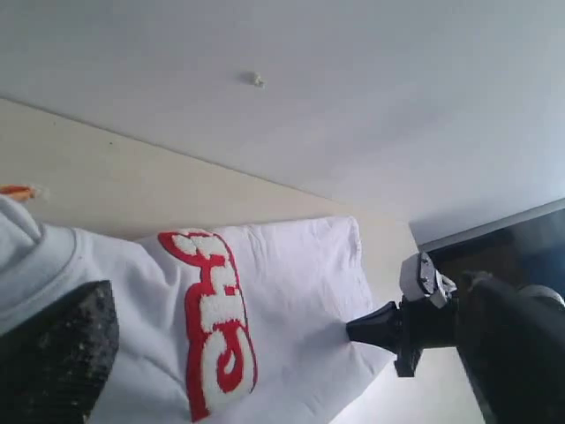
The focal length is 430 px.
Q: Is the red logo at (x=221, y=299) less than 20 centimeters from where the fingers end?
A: no
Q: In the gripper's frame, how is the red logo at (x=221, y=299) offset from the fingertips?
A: left 5.7 centimeters, then down 16.4 centimeters, then forward 24.4 centimeters
